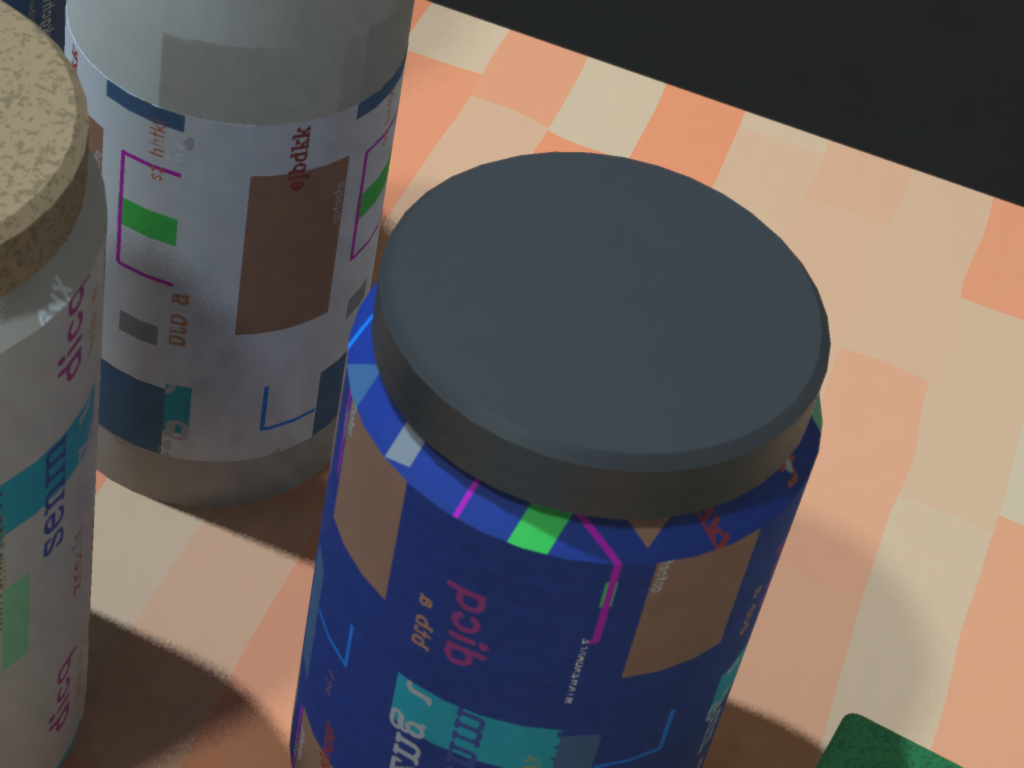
Prompt: From where this photo was taken, how far away is the jar near (558, 473)? I need it in mm. No need to be exact.
Response: roughly 351 mm

Prompt: Can you tell how far the spot at pixel (408, 219) is from the camera? I need it in mm. No need to be exact.
Response: roughly 379 mm

Prompt: How far does the spot at pixel (585, 192) lie from the point of view of this shot? I need it in mm. No need to be exact.
Response: roughly 391 mm

Prompt: How far does the spot at pixel (457, 724) lie from the point of view of this shot? I need it in mm. No need to be exact.
Response: roughly 394 mm

Prompt: Where along the depth axis is the spot at pixel (917, 588), counting from the camera? I need it in mm. No need to be exact.
Response: roughly 522 mm

Prompt: Straight-line distance, the spot at pixel (585, 192) to the spot at pixel (408, 219)? I need it in mm. No need to be exact.
Response: roughly 32 mm

Prompt: How much further away from here is the spot at pixel (155, 493) than the spot at pixel (511, 596)? I need it in mm. No need to be exact.
Response: roughly 136 mm

Prompt: So is the spot at pixel (531, 610) further from the camera than 200 mm, would you say? Return a boolean.
Response: true

